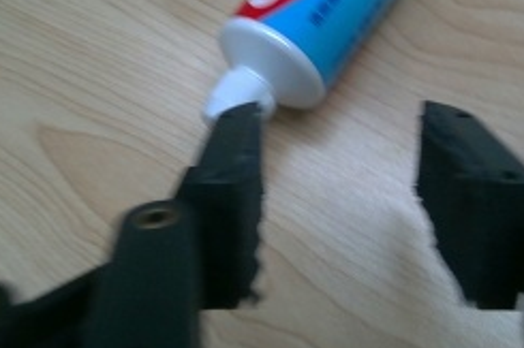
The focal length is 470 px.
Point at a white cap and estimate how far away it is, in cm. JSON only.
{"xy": [242, 88], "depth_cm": 13.4}
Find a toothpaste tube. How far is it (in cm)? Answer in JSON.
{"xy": [306, 18], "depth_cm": 13.4}
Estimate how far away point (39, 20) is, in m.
0.194
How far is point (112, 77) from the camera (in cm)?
17.6
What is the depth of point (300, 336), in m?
0.130
